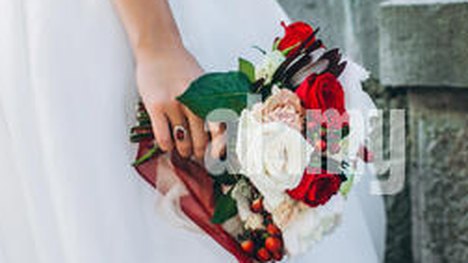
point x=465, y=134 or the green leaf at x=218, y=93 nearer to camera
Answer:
The green leaf at x=218, y=93.
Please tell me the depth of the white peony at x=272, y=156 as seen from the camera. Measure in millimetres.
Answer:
Approx. 1213 mm.
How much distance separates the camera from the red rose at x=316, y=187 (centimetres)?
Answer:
Approx. 123.4 cm.
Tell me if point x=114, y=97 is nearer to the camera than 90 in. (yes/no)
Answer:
Yes.
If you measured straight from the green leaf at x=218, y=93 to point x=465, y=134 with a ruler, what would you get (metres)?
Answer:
Approx. 0.635 m.
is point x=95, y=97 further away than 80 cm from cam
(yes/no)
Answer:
Yes.
